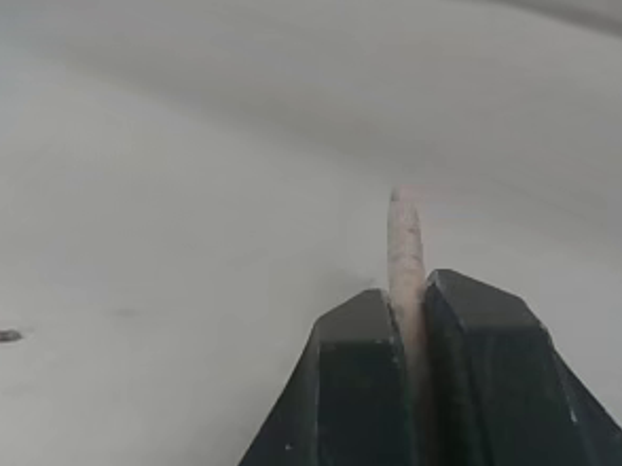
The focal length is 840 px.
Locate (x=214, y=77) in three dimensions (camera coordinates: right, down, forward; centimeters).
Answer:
(-1.9, -3.1, 16.8)

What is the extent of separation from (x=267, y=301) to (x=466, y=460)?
6.8 cm

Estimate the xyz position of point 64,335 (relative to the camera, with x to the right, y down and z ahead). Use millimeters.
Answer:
(-36, 15, 122)

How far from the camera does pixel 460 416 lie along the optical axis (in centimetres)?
7.0

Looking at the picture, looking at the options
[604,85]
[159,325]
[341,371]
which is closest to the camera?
[341,371]

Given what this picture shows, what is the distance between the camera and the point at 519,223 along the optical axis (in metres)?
0.153

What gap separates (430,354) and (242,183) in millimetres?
71

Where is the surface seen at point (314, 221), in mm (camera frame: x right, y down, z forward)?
(0, -2, 145)

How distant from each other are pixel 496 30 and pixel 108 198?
10.7cm

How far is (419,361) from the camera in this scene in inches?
3.41

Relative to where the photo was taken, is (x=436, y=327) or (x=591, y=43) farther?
(x=591, y=43)

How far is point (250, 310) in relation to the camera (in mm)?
130

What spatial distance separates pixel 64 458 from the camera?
10.9cm

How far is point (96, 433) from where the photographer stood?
11.3 cm

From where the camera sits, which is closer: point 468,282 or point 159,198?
point 468,282

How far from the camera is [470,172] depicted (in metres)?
0.160

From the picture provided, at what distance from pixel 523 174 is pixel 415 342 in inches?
3.24

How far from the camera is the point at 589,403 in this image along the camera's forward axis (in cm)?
7.0

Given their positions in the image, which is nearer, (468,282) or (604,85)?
(468,282)

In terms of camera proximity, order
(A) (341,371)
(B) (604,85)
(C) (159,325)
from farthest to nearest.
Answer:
1. (B) (604,85)
2. (C) (159,325)
3. (A) (341,371)

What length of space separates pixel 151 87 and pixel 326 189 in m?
0.041

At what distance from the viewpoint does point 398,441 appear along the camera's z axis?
0.066m
